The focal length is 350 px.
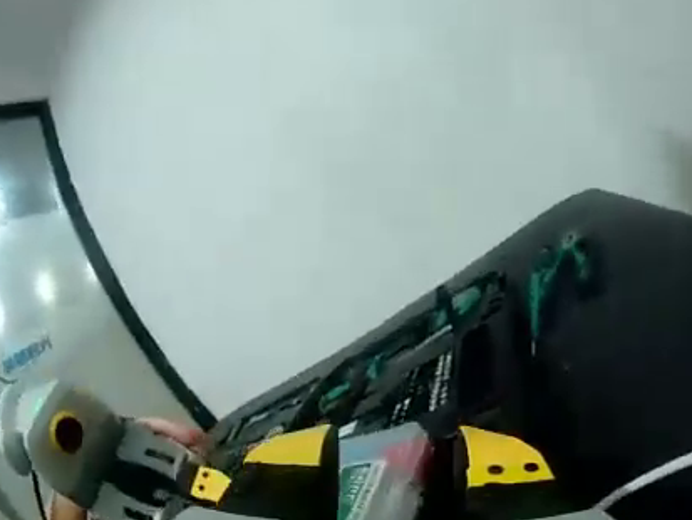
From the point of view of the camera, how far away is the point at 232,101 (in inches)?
28.74

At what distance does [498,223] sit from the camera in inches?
23.94

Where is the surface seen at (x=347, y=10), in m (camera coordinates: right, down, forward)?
(-0.016, -0.496, 0.584)

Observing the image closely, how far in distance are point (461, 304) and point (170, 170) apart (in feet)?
2.706

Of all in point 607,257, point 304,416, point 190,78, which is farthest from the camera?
point 190,78

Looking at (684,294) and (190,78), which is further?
(190,78)

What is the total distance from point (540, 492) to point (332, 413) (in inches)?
12.94

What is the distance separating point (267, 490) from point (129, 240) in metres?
1.154

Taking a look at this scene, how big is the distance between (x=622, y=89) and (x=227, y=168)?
0.847 meters

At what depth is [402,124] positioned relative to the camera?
2.028 ft

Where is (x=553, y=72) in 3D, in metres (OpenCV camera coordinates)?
(0.355, -0.341, 0.488)

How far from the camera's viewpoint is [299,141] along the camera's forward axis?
0.700 metres

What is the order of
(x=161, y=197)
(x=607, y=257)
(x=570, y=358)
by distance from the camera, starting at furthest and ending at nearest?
1. (x=161, y=197)
2. (x=607, y=257)
3. (x=570, y=358)

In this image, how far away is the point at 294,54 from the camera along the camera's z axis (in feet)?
2.130

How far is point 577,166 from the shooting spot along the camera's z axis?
52.4 cm

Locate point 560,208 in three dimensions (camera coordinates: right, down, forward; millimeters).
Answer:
(349, -87, 502)

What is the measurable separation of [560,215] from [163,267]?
1005 mm

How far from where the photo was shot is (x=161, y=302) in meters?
1.009

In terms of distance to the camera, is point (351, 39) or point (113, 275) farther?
point (113, 275)

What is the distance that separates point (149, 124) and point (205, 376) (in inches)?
30.37

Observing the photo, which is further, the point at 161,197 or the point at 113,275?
the point at 113,275

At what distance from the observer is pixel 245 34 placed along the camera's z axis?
26.46 inches

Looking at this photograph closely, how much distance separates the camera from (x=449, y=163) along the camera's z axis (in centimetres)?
60.9
